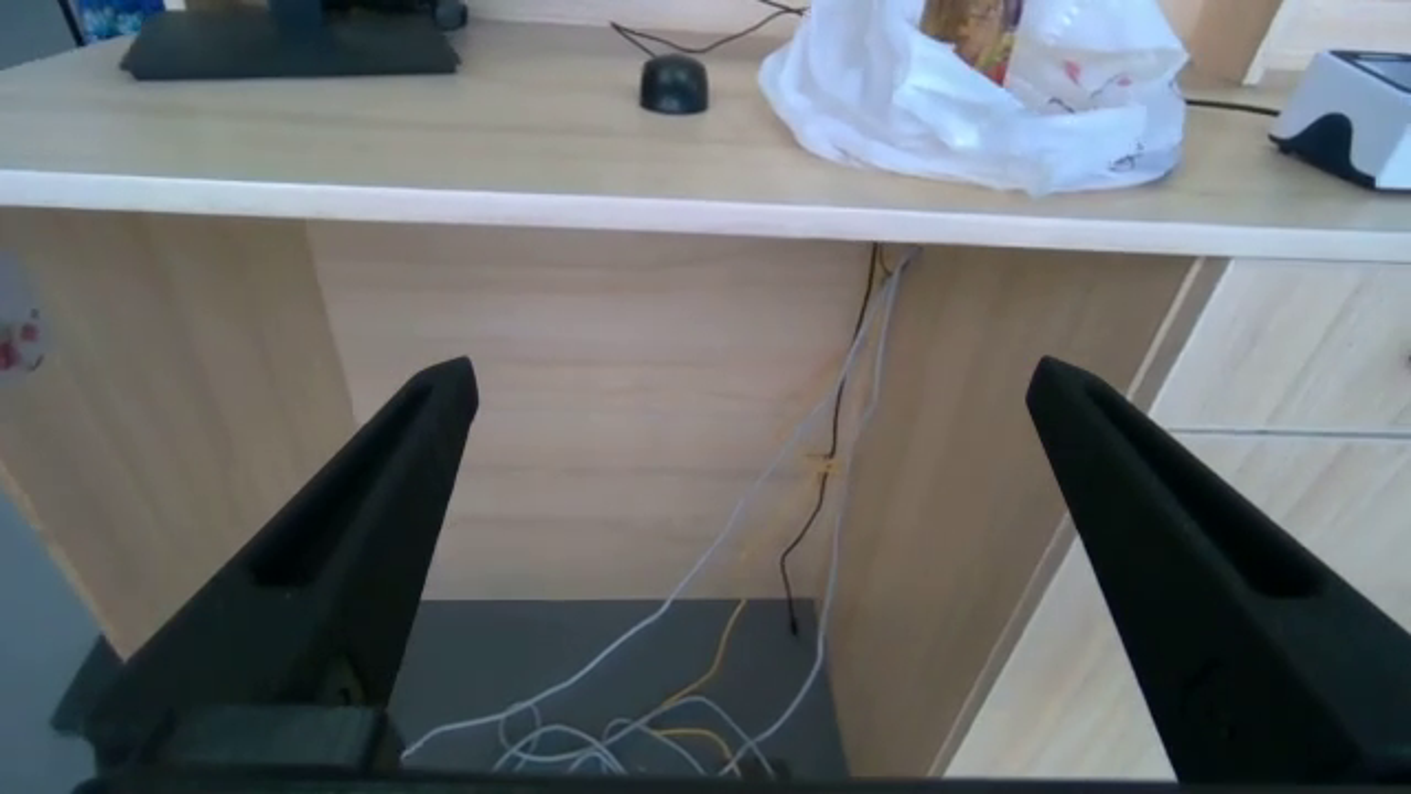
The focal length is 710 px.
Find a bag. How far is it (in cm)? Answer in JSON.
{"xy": [885, 102], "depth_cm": 37.7}
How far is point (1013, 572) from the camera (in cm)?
62.5
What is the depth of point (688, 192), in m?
0.38
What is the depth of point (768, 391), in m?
0.99
